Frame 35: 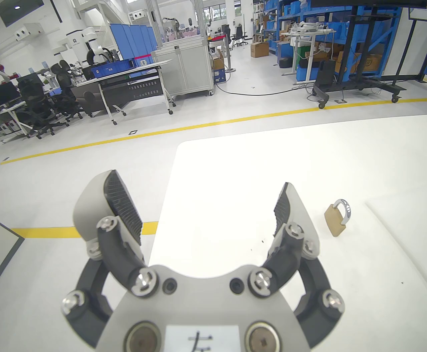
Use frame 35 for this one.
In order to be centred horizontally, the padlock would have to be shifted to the left.
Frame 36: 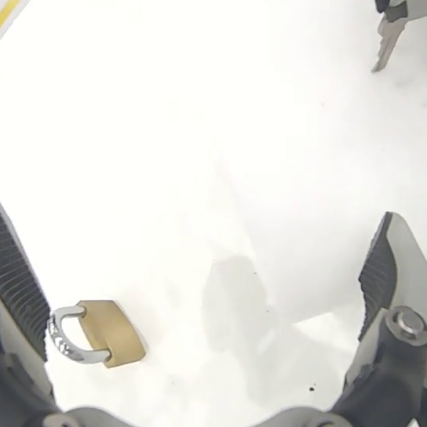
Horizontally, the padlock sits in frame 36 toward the left.
